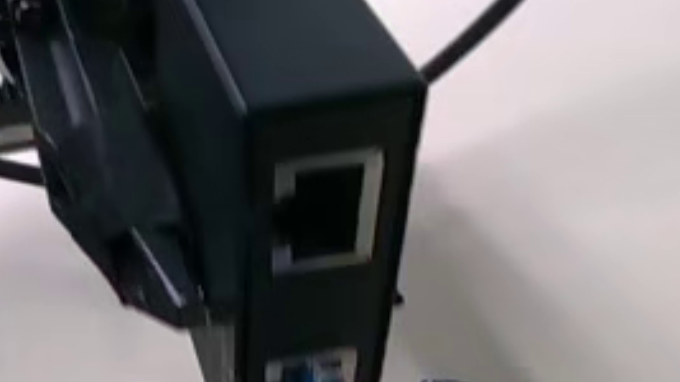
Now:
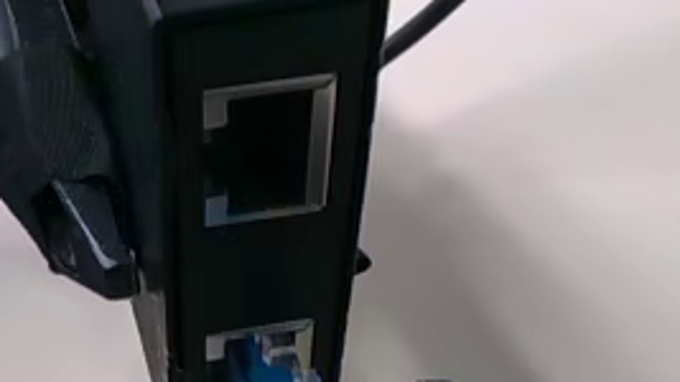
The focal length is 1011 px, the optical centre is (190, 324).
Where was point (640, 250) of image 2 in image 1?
[638, 285]
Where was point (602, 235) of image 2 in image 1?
[602, 269]
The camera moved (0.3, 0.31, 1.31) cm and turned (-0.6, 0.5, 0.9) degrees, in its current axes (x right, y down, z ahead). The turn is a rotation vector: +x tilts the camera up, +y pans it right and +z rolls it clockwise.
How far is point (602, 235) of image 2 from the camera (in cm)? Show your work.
In image 1: (602, 269)
Lens distortion: small
Corrected for the turn = (602, 269) rotated by (0.6, -0.5, -0.9) degrees = (591, 252)
Disparity in y = 252 − 235 = 17 px
Pixels from centre = 252 − 324 = -72 px
Depth = (focal length × move down − pixels from centre × move ahead) ÷ disparity = (1011 × 0.31 − (-72) × 1.31) ÷ 17 = (313.41 − (-94.32)) ÷ 17 = 407.73 ÷ 17 = 24.0 cm
